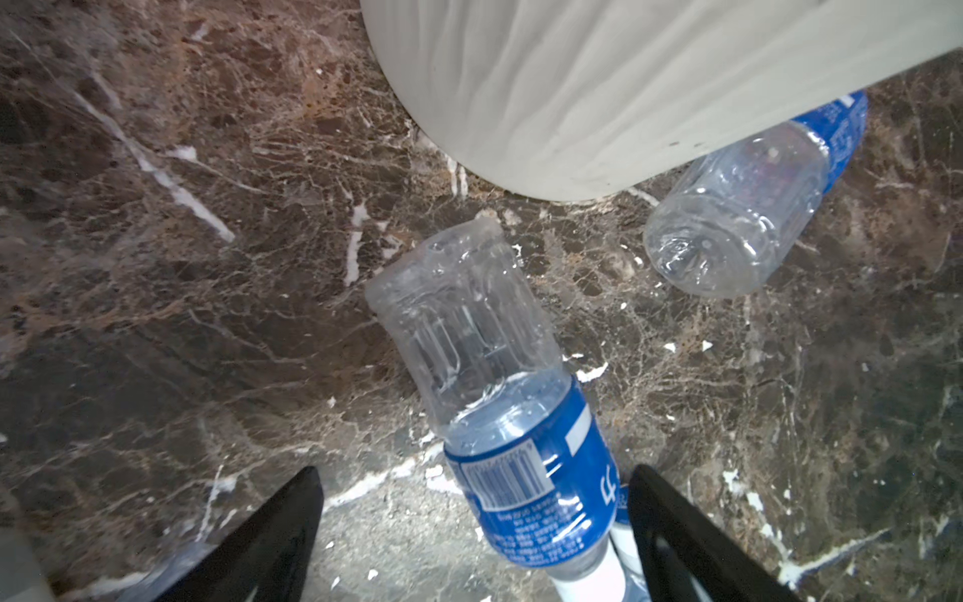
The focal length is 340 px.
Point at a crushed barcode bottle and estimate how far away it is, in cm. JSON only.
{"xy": [453, 302], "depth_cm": 11.9}
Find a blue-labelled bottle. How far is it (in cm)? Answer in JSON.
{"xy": [724, 229], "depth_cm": 16.0}
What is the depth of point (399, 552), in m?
0.164
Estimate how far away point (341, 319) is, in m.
0.166
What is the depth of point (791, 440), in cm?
23.1
